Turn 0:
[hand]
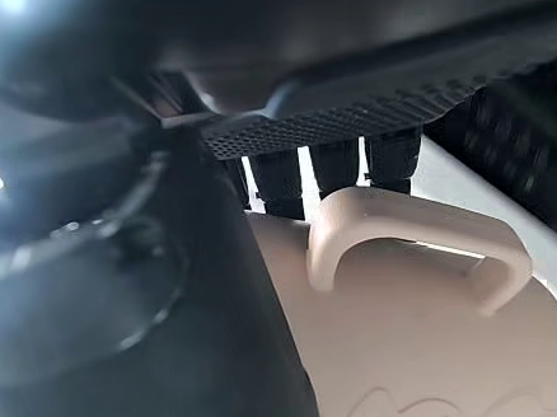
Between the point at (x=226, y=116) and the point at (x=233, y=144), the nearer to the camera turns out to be the point at (x=226, y=116).
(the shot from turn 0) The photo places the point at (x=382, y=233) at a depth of 0.090 m.
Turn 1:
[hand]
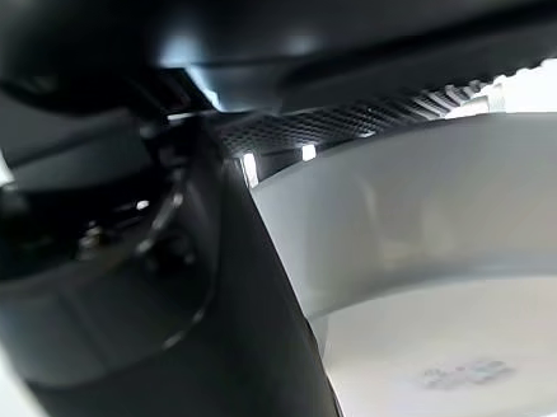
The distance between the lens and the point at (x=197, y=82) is 0.063 m.
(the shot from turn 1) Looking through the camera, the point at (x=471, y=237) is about 0.094 m away.
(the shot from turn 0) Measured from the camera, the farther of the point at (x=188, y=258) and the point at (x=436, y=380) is the point at (x=436, y=380).
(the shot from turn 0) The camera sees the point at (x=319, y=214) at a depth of 0.095 m.
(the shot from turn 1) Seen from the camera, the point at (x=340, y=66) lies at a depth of 0.063 m.
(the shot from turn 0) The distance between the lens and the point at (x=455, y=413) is 0.105 m.
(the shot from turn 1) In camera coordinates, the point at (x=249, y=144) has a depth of 0.089 m.
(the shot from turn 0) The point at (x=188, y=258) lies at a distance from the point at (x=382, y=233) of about 0.050 m.
